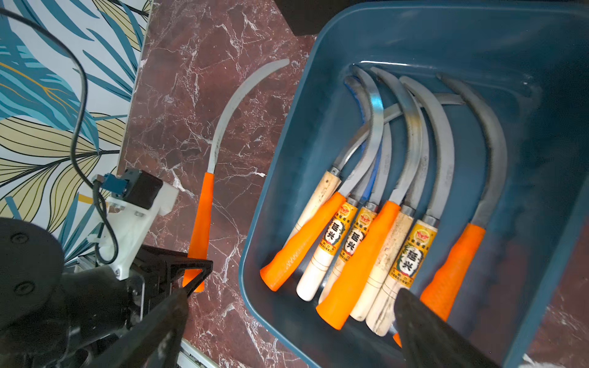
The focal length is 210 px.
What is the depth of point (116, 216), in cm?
19.2
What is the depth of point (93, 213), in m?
0.557
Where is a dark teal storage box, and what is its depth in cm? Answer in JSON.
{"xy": [516, 47], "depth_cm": 19.4}
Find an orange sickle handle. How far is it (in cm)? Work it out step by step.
Location: (275, 274)
Edge pixels: (265, 283), (345, 199)
Apparent size = √((345 − 265)² + (283 − 199)²) = 116 px
True size ≈ 14.4 cm
Distance = focal length × true size ÷ apparent size = 210 × 14.4 ÷ 116 = 26.1 cm
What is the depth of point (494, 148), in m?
0.218
